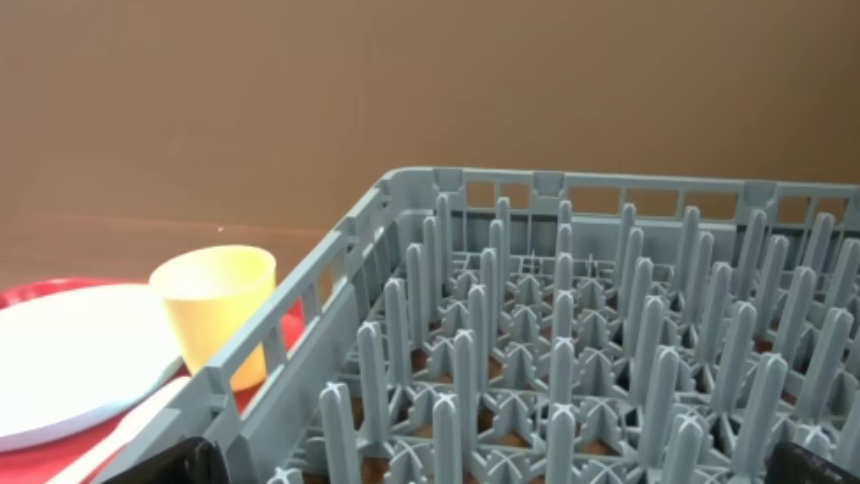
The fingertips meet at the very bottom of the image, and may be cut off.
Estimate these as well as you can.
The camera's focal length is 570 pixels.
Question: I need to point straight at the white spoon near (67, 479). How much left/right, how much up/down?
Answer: Left by 233 mm; down by 168 mm.

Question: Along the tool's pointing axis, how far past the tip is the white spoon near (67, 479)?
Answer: 159 mm.

